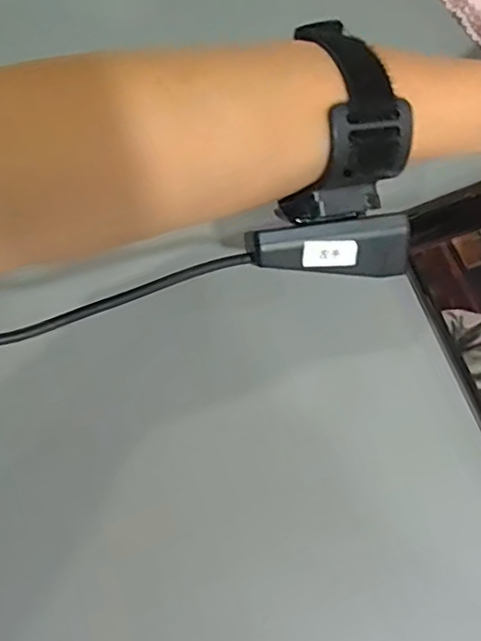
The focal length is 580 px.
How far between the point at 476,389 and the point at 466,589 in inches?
3.50

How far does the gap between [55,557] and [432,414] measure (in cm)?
20.0

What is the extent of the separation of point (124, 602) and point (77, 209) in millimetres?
200

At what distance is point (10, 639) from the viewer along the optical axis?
0.293 metres

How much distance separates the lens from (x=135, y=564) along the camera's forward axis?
305 mm

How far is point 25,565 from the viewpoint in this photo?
300 mm

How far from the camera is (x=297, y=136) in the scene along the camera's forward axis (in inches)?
8.53

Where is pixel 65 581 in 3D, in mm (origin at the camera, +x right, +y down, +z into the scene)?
(-88, 124, 300)

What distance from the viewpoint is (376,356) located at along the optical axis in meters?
0.310

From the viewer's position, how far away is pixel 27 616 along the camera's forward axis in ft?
0.968

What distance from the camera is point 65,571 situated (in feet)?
0.985

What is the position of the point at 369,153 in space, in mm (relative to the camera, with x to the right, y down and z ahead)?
(49, -68, 224)

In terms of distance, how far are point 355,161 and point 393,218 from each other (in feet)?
0.140

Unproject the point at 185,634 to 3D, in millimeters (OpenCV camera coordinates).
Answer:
(-29, 144, 300)

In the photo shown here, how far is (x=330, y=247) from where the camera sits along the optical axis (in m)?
0.257

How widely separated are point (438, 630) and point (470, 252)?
0.177 meters

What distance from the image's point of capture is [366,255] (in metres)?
0.263
